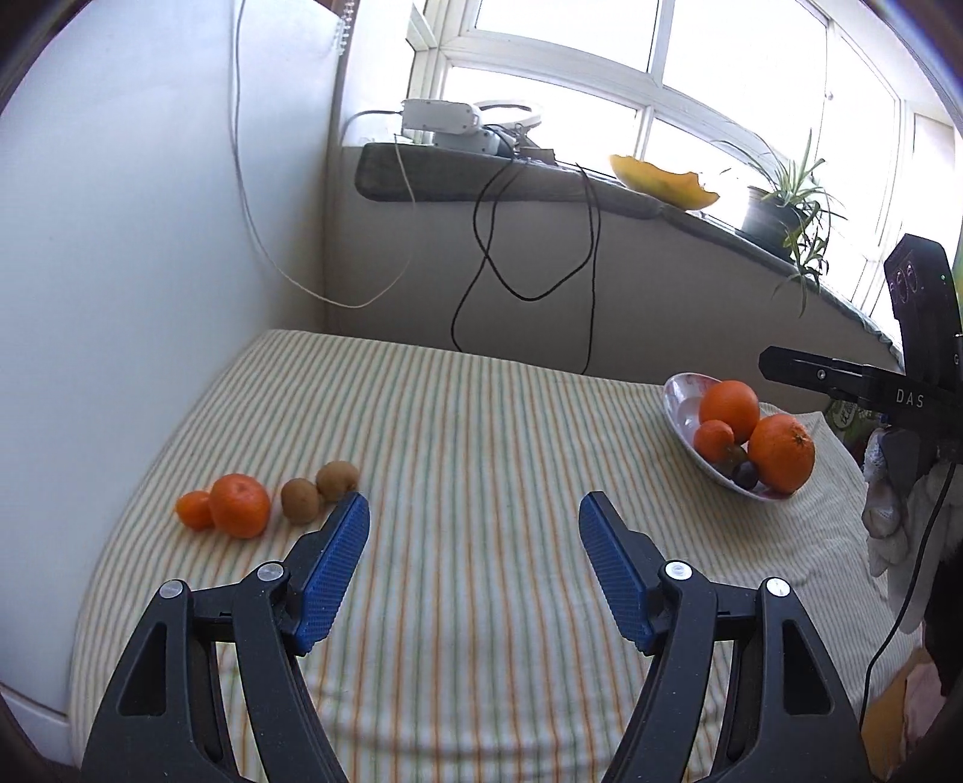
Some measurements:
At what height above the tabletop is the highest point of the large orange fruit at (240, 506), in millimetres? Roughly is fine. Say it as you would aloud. Thirty millimetres.
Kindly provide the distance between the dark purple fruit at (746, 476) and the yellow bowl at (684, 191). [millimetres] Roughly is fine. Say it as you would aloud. Four hundred eight millimetres.
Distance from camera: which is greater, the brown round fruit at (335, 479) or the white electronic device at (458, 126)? The white electronic device.
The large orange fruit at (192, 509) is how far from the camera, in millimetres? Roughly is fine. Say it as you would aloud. One hundred sixty-eight millimetres.
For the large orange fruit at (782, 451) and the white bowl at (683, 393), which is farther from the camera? The white bowl.
